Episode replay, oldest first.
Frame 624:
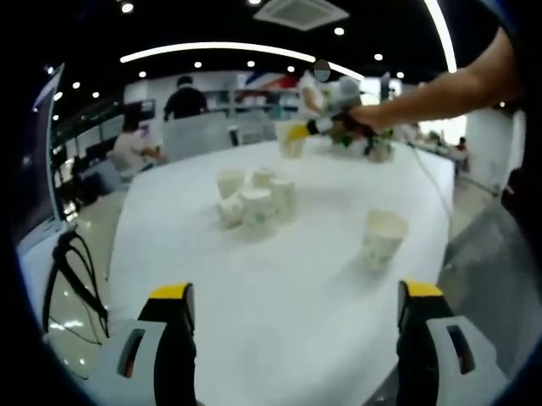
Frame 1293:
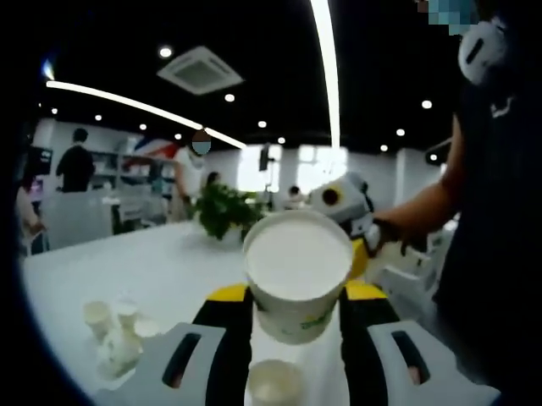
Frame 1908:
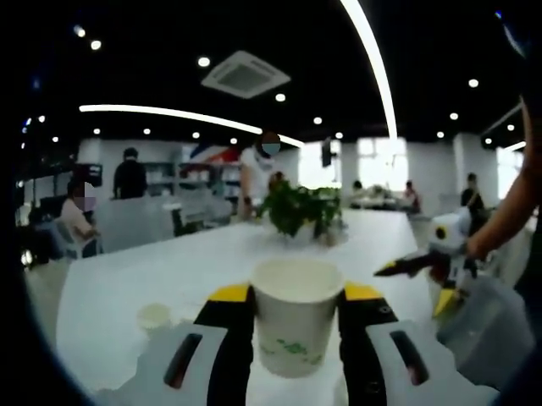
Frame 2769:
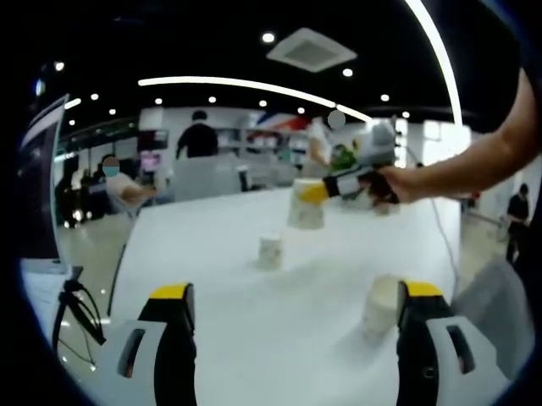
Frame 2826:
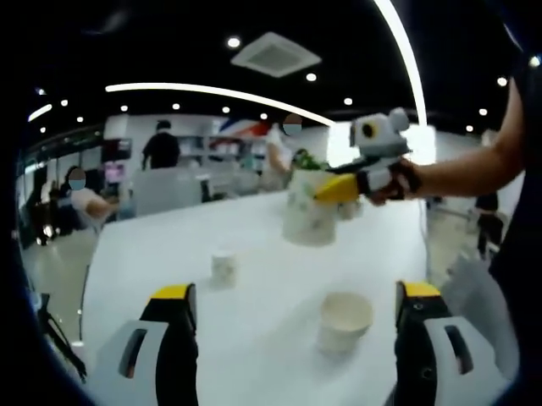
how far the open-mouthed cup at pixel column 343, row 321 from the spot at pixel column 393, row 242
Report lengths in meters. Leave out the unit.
0.561

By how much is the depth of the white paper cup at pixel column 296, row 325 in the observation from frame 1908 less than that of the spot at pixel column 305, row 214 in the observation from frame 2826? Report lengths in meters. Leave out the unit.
0.120

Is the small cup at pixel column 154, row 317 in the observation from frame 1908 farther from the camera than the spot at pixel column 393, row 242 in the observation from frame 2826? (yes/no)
No.

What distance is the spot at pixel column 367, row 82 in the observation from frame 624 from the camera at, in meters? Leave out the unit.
4.443

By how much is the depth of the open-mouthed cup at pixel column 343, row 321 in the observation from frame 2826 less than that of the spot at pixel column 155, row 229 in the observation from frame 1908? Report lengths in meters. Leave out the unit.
0.647

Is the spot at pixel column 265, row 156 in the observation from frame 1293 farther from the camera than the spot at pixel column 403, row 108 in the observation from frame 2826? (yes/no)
No.

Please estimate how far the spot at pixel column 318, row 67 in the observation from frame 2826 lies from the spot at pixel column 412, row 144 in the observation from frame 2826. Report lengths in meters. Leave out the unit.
3.680

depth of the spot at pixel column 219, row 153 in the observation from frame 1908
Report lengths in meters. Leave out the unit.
5.375

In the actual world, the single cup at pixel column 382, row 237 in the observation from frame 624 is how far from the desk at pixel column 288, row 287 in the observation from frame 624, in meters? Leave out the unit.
0.147

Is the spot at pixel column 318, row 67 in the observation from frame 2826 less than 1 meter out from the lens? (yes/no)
No.

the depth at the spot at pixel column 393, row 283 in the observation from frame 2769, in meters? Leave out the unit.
0.215

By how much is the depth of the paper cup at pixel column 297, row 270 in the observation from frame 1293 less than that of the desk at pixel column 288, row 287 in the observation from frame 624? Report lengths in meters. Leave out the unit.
0.156

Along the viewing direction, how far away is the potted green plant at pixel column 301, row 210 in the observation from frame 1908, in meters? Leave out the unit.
0.772

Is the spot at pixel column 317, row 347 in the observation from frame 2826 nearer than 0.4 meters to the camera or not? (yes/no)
Yes.

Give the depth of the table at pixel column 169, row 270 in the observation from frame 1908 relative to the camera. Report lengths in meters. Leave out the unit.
0.519

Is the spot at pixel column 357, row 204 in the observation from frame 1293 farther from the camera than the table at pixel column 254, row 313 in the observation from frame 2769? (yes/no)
No.

